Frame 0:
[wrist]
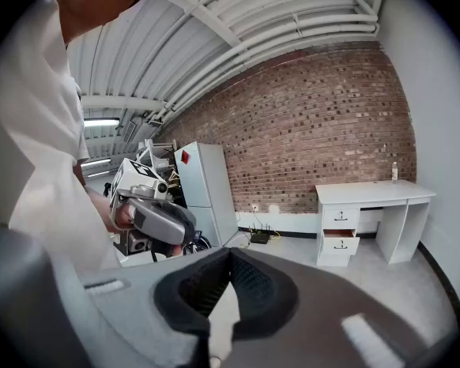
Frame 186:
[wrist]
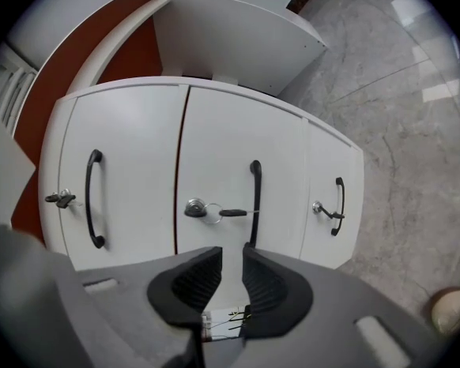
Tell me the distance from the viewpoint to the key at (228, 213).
approximately 0.12 metres

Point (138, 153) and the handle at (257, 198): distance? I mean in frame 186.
approximately 0.14 metres

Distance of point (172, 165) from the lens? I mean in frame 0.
approximately 2.45 metres

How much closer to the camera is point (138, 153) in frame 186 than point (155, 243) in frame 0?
0.04 metres

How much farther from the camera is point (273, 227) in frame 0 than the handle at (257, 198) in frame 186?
1.57 metres

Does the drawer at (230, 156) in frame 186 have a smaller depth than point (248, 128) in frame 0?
yes

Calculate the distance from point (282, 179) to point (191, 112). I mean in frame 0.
approximately 2.14 metres

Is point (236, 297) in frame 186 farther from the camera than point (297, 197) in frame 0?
no

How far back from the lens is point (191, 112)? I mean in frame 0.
approximately 2.17 metres

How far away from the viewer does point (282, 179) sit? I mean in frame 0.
approximately 1.54 metres

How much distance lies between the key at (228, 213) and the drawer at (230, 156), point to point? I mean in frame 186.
approximately 0.06 metres

